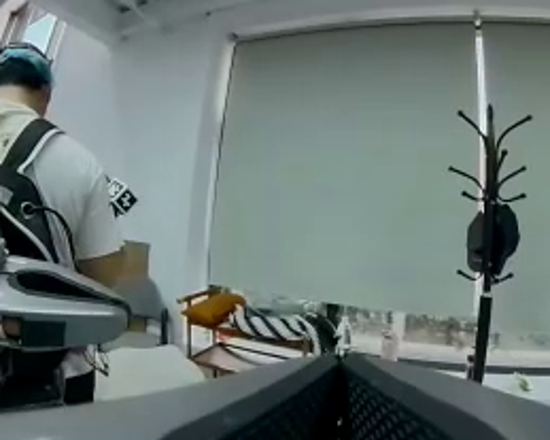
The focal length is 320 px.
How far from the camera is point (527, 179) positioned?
138.8 cm

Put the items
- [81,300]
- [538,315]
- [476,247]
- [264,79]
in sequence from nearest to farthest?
1. [81,300]
2. [476,247]
3. [538,315]
4. [264,79]

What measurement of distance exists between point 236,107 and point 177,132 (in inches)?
18.09

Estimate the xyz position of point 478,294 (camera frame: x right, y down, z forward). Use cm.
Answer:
(109.2, 42.4, 149.8)

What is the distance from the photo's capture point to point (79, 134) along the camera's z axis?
9.166 feet

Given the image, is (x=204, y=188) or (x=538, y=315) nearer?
(x=538, y=315)

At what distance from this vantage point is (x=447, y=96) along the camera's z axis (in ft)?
5.307

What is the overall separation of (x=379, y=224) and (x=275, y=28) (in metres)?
1.572

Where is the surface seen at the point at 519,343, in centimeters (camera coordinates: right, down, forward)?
(146.2, 79.5, 154.6)

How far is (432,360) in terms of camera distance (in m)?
1.688

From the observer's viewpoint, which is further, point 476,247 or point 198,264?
point 198,264

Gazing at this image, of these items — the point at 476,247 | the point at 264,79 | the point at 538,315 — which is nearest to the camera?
the point at 476,247

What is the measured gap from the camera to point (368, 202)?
181.3cm

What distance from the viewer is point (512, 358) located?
1.531 m

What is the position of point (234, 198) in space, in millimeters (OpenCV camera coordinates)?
(-279, -145, 2236)

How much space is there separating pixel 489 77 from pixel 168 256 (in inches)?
93.02

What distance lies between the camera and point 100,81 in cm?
275.1

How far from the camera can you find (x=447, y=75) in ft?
5.312

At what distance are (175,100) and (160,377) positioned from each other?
1.815m

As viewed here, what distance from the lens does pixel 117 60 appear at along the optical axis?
2677 millimetres

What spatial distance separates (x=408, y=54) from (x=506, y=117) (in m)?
0.725

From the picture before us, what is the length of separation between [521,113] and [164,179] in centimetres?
235.0

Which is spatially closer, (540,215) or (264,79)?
(540,215)
